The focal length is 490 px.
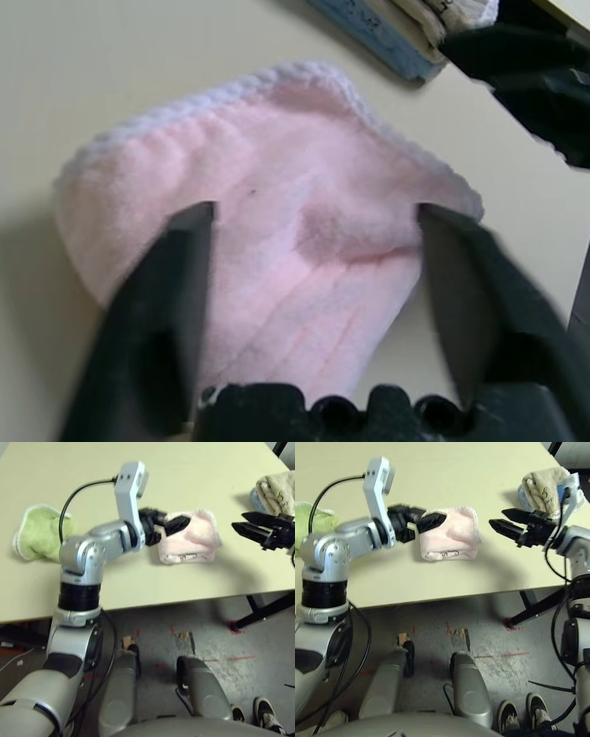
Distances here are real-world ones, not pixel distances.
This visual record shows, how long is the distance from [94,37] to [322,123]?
0.533 feet

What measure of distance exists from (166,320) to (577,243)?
1.326 feet

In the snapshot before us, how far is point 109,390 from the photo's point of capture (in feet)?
0.228

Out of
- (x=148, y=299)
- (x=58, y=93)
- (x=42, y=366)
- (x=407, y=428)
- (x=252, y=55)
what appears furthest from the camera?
(x=252, y=55)

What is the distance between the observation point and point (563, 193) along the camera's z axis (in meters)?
0.440

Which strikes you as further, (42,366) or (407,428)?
(42,366)

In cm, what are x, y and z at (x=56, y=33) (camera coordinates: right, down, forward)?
(-14.0, -11.0, 27.9)

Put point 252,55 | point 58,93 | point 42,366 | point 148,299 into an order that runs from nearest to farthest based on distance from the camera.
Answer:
point 148,299 < point 42,366 < point 58,93 < point 252,55

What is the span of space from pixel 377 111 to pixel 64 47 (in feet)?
0.745

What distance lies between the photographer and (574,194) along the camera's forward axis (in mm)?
448

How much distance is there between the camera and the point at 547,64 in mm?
262

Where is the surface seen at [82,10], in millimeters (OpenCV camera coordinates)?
(-134, -134, 302)

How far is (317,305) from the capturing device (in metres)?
0.184

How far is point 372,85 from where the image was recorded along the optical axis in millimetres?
408

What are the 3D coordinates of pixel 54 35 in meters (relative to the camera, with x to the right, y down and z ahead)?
(-0.140, -0.108, 0.277)

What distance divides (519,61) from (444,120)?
0.539 ft

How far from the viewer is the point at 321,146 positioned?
0.224 meters

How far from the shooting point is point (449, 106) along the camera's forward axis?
1.463 feet

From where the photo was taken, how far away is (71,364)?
0.182 m

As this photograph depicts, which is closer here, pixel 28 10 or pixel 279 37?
pixel 28 10

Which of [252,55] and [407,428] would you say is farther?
[252,55]

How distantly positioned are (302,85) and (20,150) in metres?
0.135

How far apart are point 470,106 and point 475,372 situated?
1.380 feet
